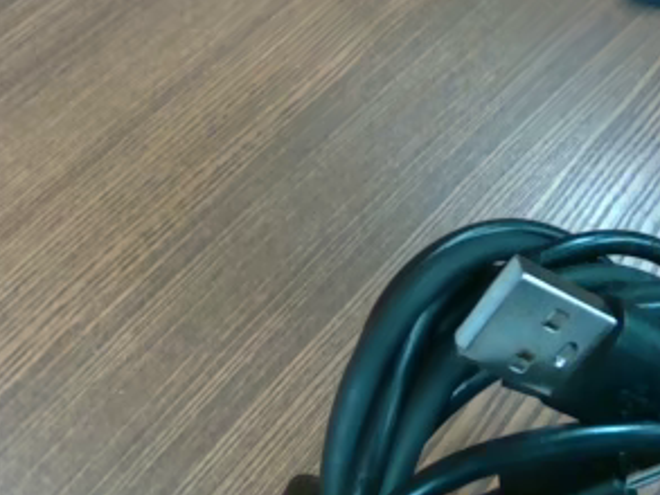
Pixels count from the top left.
From the camera, how far is the spot at <73, 217>?
A) 33.6 cm
B) 73.0 cm
Answer: A
Which of the spot at <48, 129> and the spot at <523, 448> is at the front, depth-wise?
A) the spot at <48, 129>
B) the spot at <523, 448>
Answer: B
Compute the depth of the spot at <341, 82> in camera coordinates.
A) 64.7 cm
B) 37.6 cm
Answer: B
